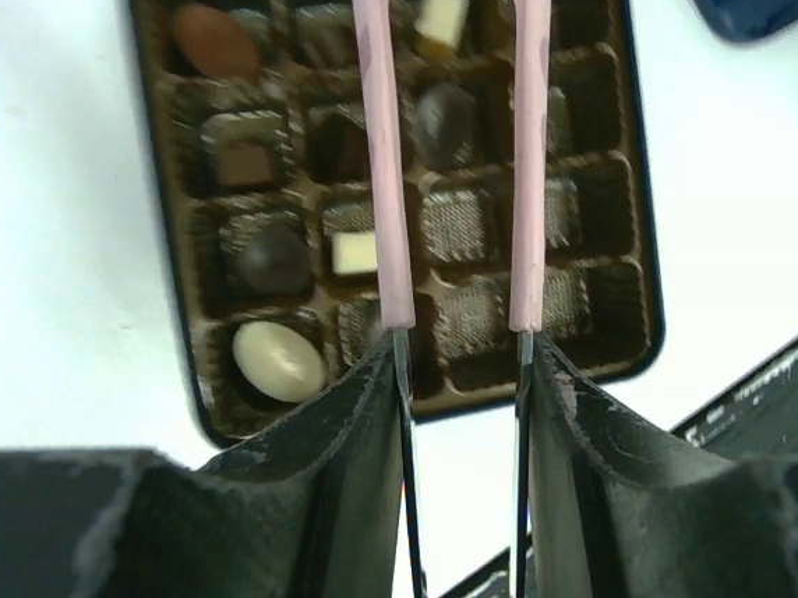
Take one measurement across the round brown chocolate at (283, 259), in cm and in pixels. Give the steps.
Real span ≈ 3.0 cm
Endpoints: (237, 259), (310, 259)
Span in the image = 310 - 237 = 73 px
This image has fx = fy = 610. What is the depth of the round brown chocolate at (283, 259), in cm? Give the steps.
Distance = focal length · real span / span in the image = 610 · 3.0 / 73 = 25.1 cm
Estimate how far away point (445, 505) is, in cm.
28.9
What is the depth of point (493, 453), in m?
0.293
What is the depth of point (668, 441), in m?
0.083
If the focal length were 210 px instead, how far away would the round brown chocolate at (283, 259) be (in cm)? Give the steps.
Distance = focal length · real span / span in the image = 210 · 3.0 / 73 = 8.6 cm
